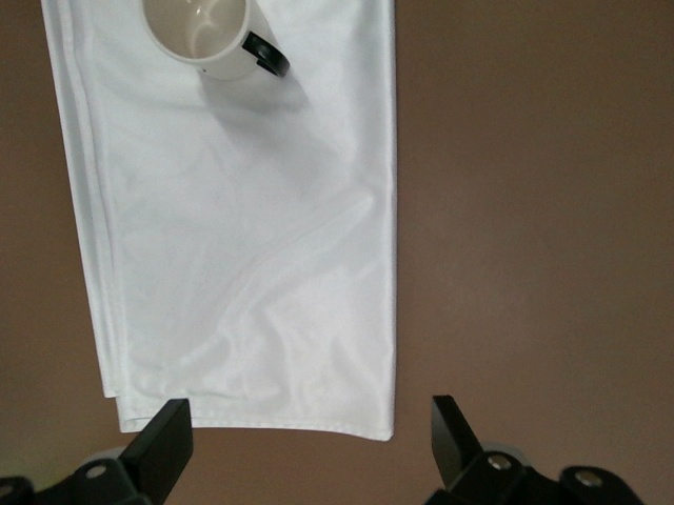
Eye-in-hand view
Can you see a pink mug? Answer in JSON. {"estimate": false}
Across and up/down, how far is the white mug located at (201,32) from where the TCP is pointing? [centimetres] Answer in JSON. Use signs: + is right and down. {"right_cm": -12.9, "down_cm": -25.8}
